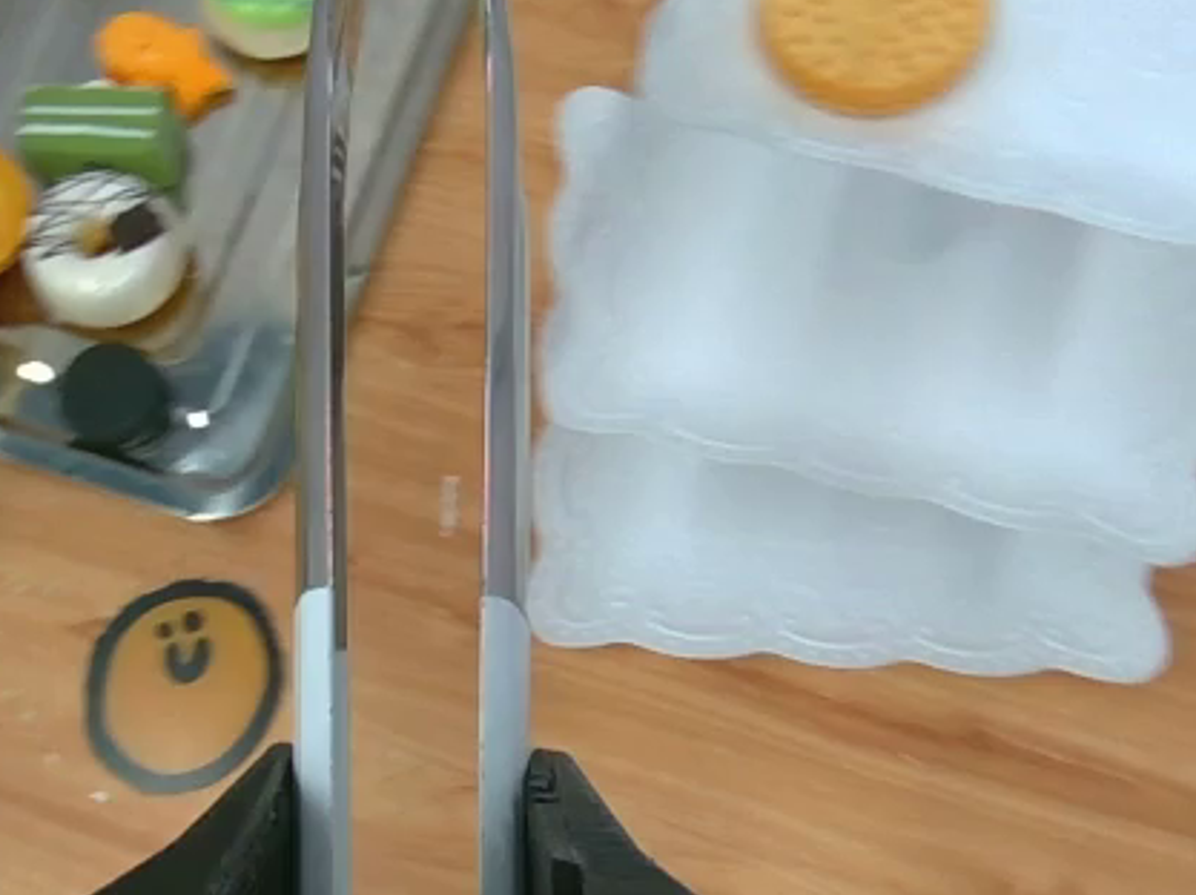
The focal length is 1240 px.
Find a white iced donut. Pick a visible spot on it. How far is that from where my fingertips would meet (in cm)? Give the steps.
Where the fingertips would meet: pixel (423, 776), depth ~ 14.9 cm
White iced donut: pixel (107, 245), depth ~ 52.8 cm
Ahead = object depth - fingertip depth = 52.8 - 14.9 = 37.9 cm
Right of the fingertips ~ -15.1 cm
Down from the fingertips ~ -17.7 cm
Distance = sqrt(ahead**2 + right**2 + down**2) = sqrt(37.9**2 + (-15.1)**2 + (-17.7)**2) = 44.5 cm
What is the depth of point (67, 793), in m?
0.506
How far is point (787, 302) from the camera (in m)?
0.388
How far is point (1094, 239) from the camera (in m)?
0.381
